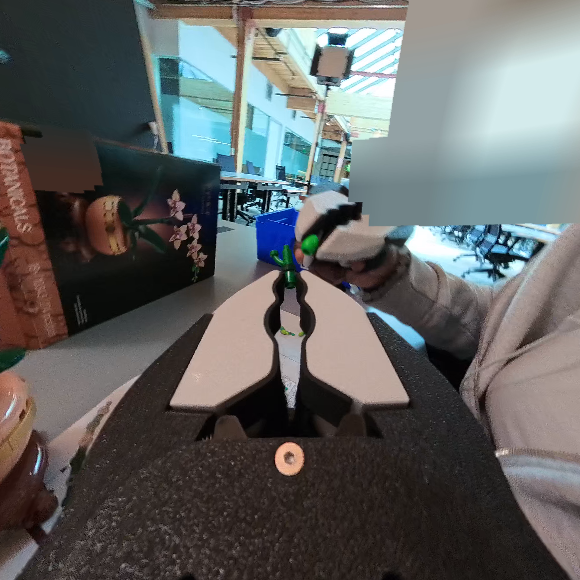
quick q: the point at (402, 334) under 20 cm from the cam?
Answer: no
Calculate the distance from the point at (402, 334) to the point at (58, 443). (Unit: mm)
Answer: 386 mm
